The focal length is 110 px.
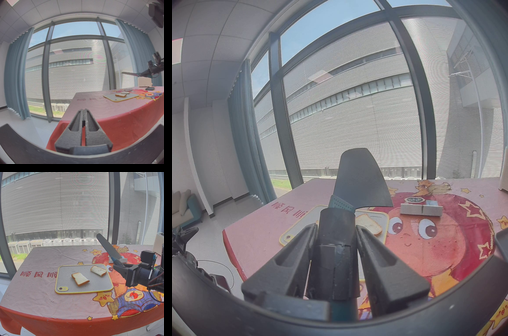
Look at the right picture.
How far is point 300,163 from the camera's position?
153.1 cm

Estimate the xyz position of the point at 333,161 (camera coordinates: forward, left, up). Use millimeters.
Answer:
(1243, 69, 71)

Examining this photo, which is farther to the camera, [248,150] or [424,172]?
[248,150]

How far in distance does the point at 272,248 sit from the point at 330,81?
129.7 centimetres

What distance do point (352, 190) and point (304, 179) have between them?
5.217ft

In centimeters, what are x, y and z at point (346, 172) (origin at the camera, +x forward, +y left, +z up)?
(13.2, -0.7, -0.6)

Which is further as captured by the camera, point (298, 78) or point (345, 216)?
point (298, 78)

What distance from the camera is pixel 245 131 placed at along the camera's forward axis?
1541 mm

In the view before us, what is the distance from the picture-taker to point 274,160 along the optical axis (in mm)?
1828

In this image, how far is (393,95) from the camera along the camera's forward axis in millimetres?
757

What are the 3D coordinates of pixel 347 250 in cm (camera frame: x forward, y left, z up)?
(6.2, -0.5, -5.2)

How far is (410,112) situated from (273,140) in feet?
6.18

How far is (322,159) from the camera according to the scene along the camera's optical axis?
1.31 meters

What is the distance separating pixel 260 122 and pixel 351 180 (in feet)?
7.59

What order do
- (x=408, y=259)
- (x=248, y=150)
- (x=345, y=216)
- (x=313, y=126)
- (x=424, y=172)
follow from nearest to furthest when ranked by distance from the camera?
(x=345, y=216)
(x=408, y=259)
(x=424, y=172)
(x=313, y=126)
(x=248, y=150)

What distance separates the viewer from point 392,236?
222 millimetres

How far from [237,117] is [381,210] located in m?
2.82

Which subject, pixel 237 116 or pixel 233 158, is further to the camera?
pixel 233 158

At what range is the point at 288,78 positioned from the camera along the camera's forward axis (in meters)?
1.18

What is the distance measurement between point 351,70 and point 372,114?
1.512 feet

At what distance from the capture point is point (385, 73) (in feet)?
2.36

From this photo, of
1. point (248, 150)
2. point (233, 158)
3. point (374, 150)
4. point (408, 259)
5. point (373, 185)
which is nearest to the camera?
point (373, 185)

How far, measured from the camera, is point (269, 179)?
167.7 centimetres
